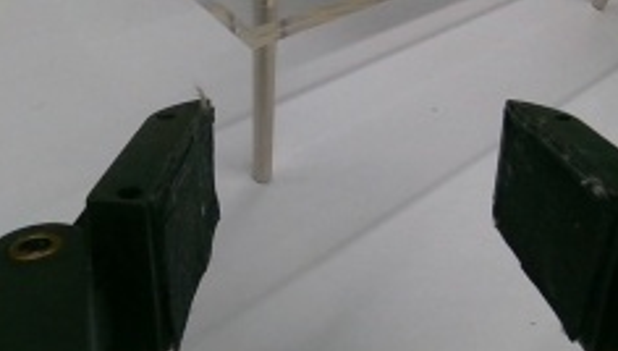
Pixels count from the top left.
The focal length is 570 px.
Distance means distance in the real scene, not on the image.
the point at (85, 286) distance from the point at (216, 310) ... 9cm
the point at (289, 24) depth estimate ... 12cm
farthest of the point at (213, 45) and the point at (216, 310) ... The point at (213, 45)
